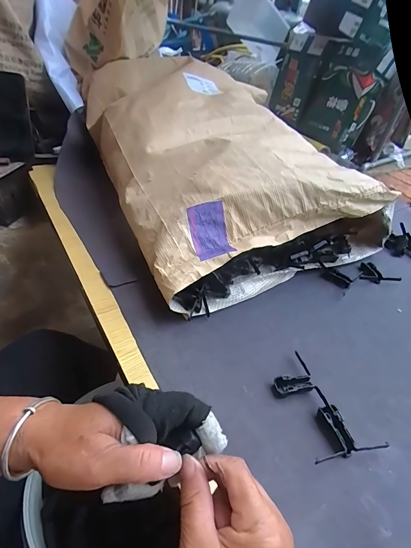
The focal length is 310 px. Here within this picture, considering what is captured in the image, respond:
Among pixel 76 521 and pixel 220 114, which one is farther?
pixel 220 114

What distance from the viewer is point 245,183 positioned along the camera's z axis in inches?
17.47

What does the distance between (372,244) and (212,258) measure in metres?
0.388

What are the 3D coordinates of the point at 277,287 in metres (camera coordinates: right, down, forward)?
(0.117, 0.022, 0.500)

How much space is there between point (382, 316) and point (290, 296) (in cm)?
14.7

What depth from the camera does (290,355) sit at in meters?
0.403

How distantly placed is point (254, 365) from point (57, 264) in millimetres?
610

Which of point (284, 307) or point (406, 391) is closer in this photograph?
point (406, 391)

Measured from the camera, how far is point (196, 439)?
0.233 metres

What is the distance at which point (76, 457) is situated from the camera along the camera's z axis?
19.9 centimetres

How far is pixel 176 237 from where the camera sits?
415 millimetres

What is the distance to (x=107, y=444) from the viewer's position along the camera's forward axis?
8.05 inches

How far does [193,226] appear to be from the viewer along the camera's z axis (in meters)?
0.425

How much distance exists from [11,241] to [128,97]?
0.402m

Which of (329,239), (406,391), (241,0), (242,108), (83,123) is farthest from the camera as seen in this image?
(241,0)

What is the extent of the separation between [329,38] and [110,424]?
1.580 metres

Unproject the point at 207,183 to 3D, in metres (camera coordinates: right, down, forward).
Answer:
(0.003, -0.131, 0.444)

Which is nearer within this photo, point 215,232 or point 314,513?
point 314,513

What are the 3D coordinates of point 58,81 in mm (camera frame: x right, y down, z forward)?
(-321, -419, 672)

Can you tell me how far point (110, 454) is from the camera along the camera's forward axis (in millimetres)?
200

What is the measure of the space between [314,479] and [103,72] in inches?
32.68

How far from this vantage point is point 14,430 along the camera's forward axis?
22.3cm

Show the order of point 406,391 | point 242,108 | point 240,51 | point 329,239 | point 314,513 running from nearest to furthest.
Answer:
point 314,513, point 406,391, point 329,239, point 242,108, point 240,51
